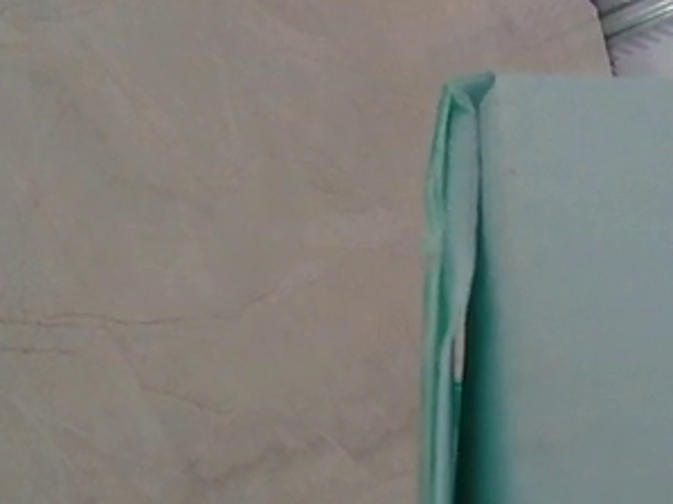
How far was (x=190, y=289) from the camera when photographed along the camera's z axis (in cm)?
23.3

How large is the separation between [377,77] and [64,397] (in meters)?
0.199

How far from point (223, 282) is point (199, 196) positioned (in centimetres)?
2.4

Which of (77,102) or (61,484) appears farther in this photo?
(77,102)

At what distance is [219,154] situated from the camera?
25.9 cm

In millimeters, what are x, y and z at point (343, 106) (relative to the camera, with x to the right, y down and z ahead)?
(3, -52, 323)

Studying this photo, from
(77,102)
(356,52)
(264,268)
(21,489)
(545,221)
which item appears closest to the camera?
(545,221)

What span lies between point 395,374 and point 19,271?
137 millimetres

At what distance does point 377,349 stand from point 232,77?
0.096m

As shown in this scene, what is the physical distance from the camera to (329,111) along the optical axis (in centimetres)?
31.5

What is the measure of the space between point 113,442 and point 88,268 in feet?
0.131

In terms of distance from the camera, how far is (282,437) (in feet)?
0.794

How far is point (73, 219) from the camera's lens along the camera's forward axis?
0.689 feet

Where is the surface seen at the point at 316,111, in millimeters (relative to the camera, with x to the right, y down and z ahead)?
(-6, -47, 307)

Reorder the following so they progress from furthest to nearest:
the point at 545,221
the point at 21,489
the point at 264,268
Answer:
the point at 264,268 → the point at 21,489 → the point at 545,221

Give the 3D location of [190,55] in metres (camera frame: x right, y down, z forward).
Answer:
(-0.041, -0.055, 0.262)

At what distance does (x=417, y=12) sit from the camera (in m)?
0.402

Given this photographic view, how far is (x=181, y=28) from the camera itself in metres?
0.263

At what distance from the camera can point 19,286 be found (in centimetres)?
19.3

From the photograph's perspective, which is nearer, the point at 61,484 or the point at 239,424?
the point at 61,484

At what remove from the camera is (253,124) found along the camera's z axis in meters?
0.277
